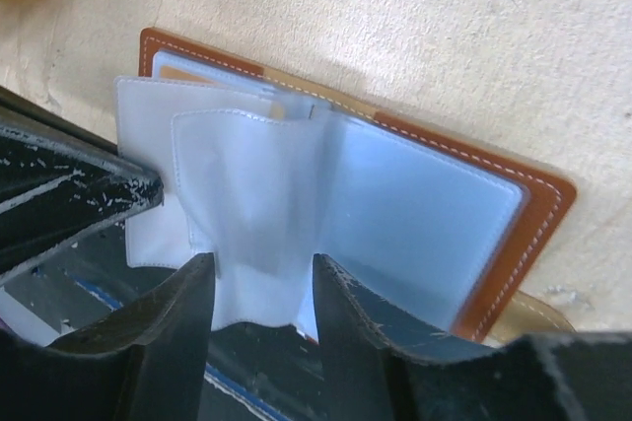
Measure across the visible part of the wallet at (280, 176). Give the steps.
True size ≈ 14.1 cm
Edges: (119, 141), (550, 236)
Size in pixels = √((550 - 119)² + (236 - 141)²) = 441 px
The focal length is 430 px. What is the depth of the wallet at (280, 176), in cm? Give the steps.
Depth = focal length · true size / size in pixels = 430 · 14.1 / 441 = 13.7 cm
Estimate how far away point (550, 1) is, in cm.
10.4
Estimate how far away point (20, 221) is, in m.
0.134
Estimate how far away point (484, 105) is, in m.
0.120
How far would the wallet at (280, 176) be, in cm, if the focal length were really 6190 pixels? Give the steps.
Depth = focal length · true size / size in pixels = 6190 · 14.1 / 441 = 197.9 cm
